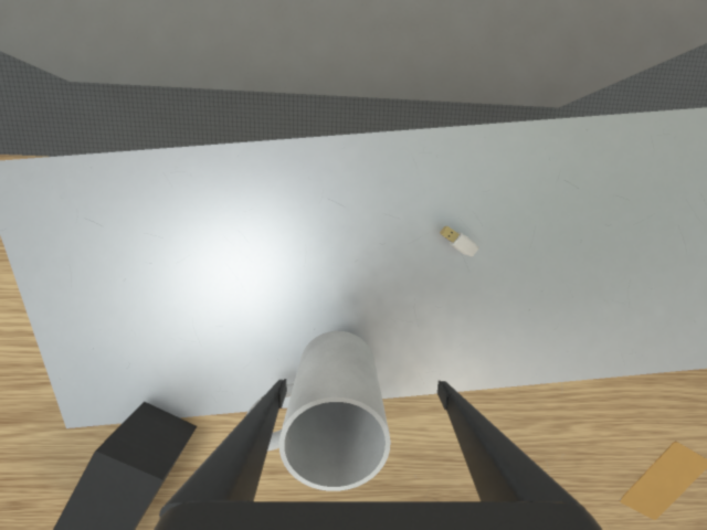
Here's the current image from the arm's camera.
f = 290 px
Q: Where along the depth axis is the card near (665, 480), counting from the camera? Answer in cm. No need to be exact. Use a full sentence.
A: The card near (665, 480) appears at a camera distance of 30 cm.
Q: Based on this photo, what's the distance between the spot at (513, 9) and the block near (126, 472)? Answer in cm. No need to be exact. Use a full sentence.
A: The straight-line distance between the spot at (513, 9) and the block near (126, 472) is 85 cm.
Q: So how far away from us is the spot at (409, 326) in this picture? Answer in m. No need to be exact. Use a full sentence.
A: The spot at (409, 326) lies at roughly 0.25 m from the camera.
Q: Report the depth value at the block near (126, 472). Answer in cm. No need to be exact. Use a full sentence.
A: Along the camera's viewing axis, the block near (126, 472) is 21 cm out.
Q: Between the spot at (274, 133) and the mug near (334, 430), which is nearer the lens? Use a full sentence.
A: Depth-wise, of the mug near (334, 430) and the spot at (274, 133), the nearer is the mug near (334, 430).
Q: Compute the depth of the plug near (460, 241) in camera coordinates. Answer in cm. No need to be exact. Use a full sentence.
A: Relative to the camera, the plug near (460, 241) sits at a depth of 23 cm.
